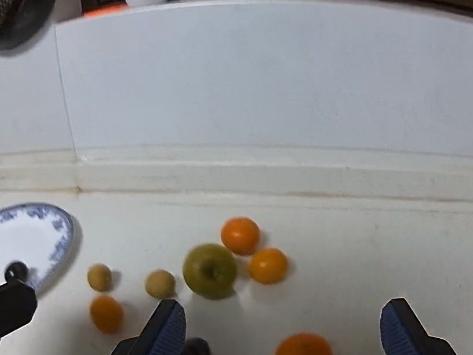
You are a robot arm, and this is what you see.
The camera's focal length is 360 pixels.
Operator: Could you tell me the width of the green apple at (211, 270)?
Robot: Approximately 4.8 cm
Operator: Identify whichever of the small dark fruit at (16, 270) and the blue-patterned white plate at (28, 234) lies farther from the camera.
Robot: The blue-patterned white plate
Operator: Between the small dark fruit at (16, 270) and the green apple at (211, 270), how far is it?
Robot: Approximately 21.7 cm
